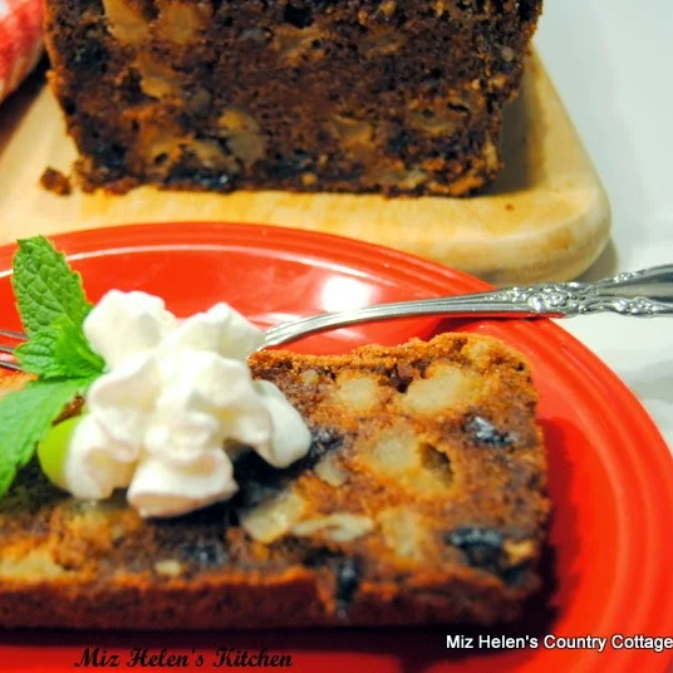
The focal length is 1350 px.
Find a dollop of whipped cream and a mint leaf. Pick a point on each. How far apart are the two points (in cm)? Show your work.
Dollop of whipped cream: pixel (175, 408), depth: about 22.7 cm
Mint leaf: pixel (10, 436), depth: about 23.6 cm
Difference in the image plane: about 2.9 cm
Depth difference = 23.6 - 22.7 = 0.9 cm
Total distance = sqrt(difference in the image plane^2 + depth difference^2) = sqrt(2.9^2 + 0.9^2) = 3.0 cm
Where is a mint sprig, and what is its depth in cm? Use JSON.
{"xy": [38, 357], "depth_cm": 25.3}
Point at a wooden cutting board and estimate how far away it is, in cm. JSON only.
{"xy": [446, 231], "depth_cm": 33.8}
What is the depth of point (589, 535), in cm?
24.3
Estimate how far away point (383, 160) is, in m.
0.352
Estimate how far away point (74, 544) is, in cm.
23.2
